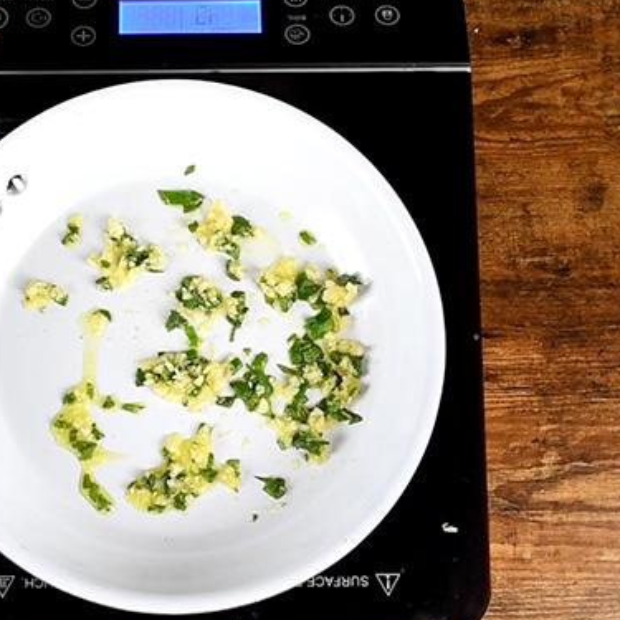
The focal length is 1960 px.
- What depth does the camera see the spot at pixel (567, 222) at?
- 100.5 centimetres.
- What depth does the camera see the blue lcd display seen at (189, 17) at?
- 101.1 centimetres.
- What depth does the camera see the induction cooktop control panel seen at (189, 17) at?
- 101.1 centimetres.
- What depth does the camera see the spot at pixel (354, 53) at?
- 100.4 centimetres.
- What depth does the camera see the black induction cooktop seen at (328, 76) at?
- 100.5 centimetres.
